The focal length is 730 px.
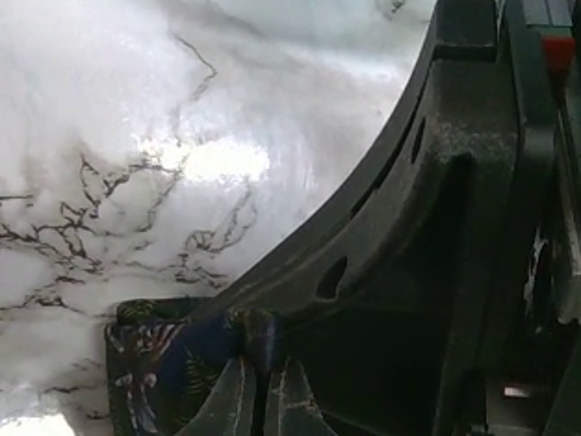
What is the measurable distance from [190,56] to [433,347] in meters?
0.11

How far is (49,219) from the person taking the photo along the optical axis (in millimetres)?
179

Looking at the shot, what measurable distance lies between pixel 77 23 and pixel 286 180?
0.08m

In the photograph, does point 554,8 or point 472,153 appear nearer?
point 472,153

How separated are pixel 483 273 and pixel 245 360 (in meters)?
0.05

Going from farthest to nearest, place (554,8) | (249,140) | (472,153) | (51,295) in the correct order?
(249,140)
(51,295)
(554,8)
(472,153)

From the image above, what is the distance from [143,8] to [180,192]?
0.05m

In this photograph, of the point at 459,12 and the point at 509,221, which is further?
the point at 459,12

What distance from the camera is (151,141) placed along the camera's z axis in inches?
7.75

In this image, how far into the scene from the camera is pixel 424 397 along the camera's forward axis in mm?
145

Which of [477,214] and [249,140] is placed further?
[249,140]

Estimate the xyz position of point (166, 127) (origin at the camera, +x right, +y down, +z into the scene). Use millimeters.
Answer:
(-33, -24, 200)

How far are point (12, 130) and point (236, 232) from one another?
70mm

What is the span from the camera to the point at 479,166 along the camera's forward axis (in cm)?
10.0

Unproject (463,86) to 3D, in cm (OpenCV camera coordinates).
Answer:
(2.5, -1.9, 10.8)

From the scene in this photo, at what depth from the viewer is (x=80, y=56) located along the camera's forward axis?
0.604 ft

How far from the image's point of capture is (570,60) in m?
0.12

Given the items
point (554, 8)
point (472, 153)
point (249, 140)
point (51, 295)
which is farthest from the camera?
point (249, 140)

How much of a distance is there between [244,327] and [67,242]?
0.06 meters

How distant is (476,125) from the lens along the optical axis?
100mm

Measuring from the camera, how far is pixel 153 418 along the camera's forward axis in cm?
16.4

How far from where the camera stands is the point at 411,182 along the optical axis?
0.11 m

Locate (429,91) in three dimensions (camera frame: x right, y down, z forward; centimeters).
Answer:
(2.1, -1.9, 11.1)
